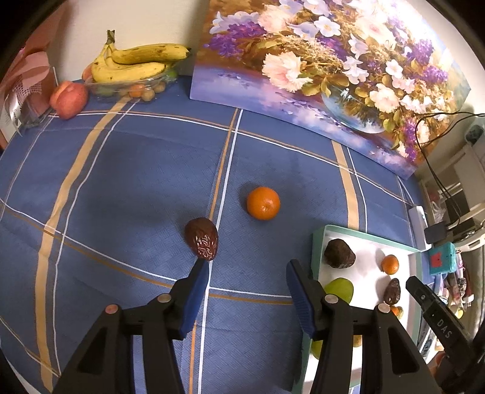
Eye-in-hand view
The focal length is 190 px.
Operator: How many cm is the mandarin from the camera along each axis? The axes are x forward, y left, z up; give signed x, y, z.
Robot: (20.4, -1.9, 1.0)
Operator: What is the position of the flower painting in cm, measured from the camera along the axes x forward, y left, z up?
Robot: (22.0, -13.7, 23.7)
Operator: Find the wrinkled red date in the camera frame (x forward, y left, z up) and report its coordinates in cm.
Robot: (17.7, 4.2, -2.9)
